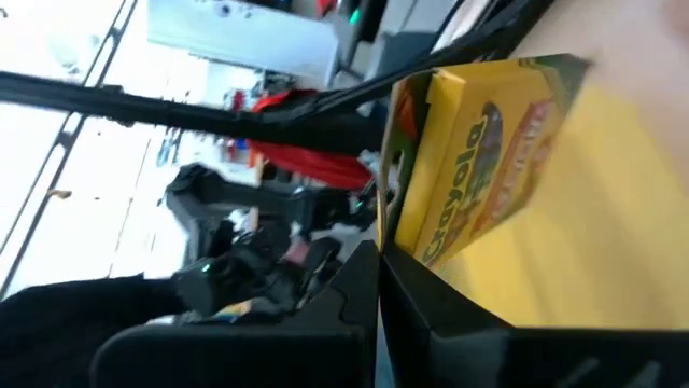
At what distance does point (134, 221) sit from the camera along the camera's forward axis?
4.441 m

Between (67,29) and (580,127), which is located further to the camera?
(67,29)

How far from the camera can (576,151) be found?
1.013ft

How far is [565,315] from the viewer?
0.979 feet

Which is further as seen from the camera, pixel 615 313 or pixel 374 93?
pixel 374 93

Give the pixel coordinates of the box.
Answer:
[495, 172]

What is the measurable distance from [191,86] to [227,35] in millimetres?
1191

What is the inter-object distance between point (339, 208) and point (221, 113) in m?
0.345

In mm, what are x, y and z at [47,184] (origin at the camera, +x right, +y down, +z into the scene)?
(-1886, -63, 2196)

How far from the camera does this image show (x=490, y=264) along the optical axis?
39.5 centimetres

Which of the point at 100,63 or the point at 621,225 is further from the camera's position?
the point at 100,63

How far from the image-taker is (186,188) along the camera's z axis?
2.136 ft

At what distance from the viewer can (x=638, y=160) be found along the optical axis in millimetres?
258

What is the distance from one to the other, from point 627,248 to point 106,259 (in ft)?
16.781

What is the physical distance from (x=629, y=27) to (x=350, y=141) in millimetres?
341

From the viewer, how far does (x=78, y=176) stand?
4.060 m

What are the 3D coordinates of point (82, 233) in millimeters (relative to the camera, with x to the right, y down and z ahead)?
(-3060, 450, 4033)

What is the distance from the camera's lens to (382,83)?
0.437m
